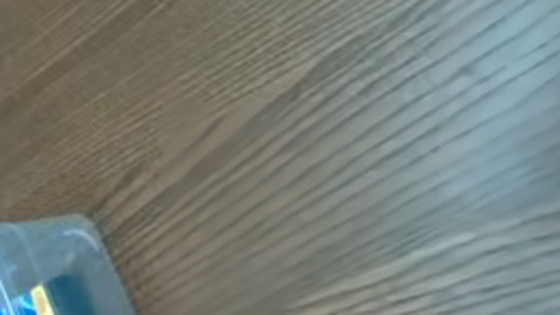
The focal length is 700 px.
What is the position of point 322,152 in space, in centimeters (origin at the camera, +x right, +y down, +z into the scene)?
(2.4, -0.4, 40.7)

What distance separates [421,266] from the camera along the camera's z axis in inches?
15.26

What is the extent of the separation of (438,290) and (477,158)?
0.074 metres

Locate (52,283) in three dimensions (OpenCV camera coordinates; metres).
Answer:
(-0.146, 0.080, 0.465)

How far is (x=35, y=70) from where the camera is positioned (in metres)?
0.498

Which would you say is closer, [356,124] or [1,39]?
[356,124]

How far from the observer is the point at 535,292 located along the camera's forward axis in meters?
0.363

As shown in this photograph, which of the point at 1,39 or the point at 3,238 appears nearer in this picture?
the point at 3,238

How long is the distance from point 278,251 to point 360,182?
0.068 metres

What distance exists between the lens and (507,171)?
0.362 metres

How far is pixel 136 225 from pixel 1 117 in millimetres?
141

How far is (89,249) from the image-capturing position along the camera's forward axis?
0.487m

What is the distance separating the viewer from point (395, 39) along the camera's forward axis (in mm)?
380

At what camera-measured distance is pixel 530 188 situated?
358mm

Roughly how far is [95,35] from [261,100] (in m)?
0.134

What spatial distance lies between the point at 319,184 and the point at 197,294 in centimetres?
11.2

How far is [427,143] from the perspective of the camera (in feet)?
1.243

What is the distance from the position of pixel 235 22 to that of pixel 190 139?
0.260 feet

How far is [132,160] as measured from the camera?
467 millimetres

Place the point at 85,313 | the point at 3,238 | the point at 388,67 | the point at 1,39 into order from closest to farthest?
the point at 388,67
the point at 3,238
the point at 85,313
the point at 1,39

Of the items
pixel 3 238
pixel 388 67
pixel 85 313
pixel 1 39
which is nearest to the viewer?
pixel 388 67

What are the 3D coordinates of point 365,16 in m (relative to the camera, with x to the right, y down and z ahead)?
(0.048, -0.079, 0.387)

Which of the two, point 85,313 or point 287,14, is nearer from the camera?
point 287,14
